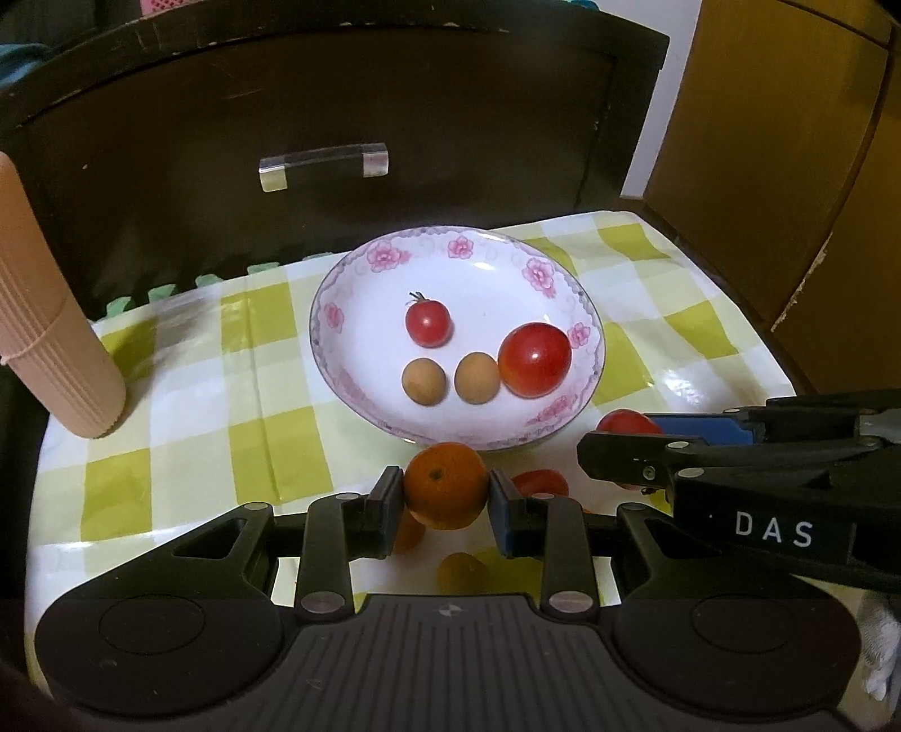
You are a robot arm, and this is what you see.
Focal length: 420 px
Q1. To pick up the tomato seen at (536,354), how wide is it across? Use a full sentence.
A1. To grasp the tomato seen at (536,354), the gripper must open about 0.042 metres.

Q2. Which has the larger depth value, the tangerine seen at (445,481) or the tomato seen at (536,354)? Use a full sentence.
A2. Given the tangerine seen at (445,481) and the tomato seen at (536,354), the farther one from the lens is the tomato.

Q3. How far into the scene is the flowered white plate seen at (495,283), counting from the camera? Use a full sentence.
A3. The flowered white plate seen at (495,283) lies at roughly 0.310 metres from the camera.

